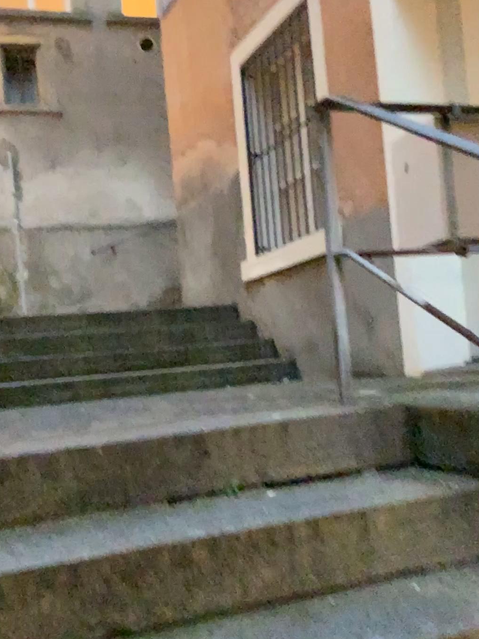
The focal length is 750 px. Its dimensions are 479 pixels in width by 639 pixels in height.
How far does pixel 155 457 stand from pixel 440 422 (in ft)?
2.50

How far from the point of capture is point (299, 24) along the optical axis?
15.9ft

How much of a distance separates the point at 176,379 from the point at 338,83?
6.66 feet

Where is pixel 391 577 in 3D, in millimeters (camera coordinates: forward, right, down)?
(1658, 339, 574)

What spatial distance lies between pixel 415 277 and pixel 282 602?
2536 millimetres

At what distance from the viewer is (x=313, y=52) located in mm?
4615

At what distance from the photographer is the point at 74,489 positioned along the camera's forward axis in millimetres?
1685

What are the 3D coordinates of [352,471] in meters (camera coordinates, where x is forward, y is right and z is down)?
(1.99, 0.30, 0.40)

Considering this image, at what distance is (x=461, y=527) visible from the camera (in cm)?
171

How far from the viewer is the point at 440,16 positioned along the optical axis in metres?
4.00

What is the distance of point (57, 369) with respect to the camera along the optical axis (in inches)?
189

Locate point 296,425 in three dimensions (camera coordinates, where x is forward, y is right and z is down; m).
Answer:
(1.93, 0.15, 0.27)

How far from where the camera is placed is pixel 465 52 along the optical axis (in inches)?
155

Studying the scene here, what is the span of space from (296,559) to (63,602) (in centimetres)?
48

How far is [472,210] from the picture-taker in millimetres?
2489

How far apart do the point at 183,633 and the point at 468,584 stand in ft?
2.13

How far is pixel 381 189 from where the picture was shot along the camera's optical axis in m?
4.37

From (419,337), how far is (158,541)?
8.00ft
